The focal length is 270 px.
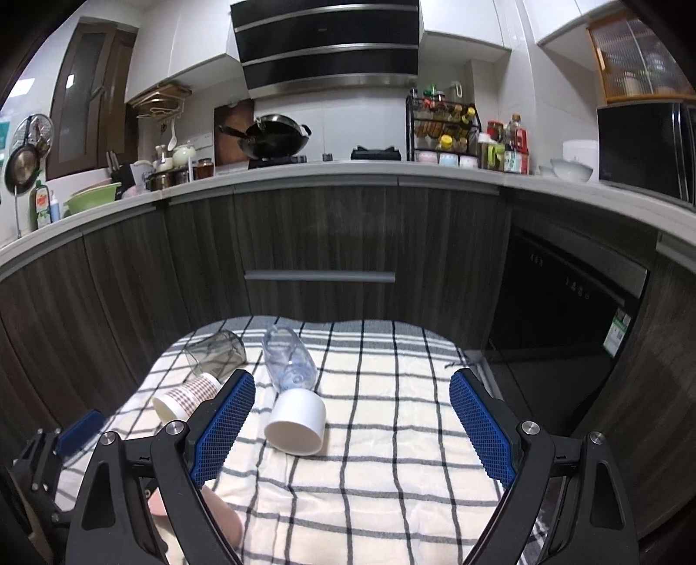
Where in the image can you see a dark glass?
[215,352]

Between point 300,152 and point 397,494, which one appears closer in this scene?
point 397,494

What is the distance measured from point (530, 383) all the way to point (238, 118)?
1.851 metres

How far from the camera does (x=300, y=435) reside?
26.3 centimetres

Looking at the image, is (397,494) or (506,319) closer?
(397,494)

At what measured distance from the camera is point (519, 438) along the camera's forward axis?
0.206ft

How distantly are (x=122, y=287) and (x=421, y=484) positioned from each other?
1.085 meters

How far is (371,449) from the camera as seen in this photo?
290mm

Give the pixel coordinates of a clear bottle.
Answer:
[289,361]

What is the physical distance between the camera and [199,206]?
90.0 centimetres

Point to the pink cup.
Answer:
(222,517)

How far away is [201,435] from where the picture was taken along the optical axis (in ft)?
0.220

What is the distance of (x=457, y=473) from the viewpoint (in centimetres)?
24.5

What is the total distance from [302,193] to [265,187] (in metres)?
0.143

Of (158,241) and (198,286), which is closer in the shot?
(158,241)

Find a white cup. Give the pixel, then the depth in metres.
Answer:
(296, 420), 0.260 metres

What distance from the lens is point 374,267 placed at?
3.132ft

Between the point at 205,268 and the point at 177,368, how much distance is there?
73.1cm

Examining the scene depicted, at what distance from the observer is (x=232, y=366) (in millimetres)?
414

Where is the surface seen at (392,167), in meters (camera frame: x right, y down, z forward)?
(0.127, -0.417, 0.777)

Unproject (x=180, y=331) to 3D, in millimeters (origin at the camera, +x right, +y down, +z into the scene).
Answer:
(-835, 159, 1101)

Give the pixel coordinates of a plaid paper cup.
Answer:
(185, 398)
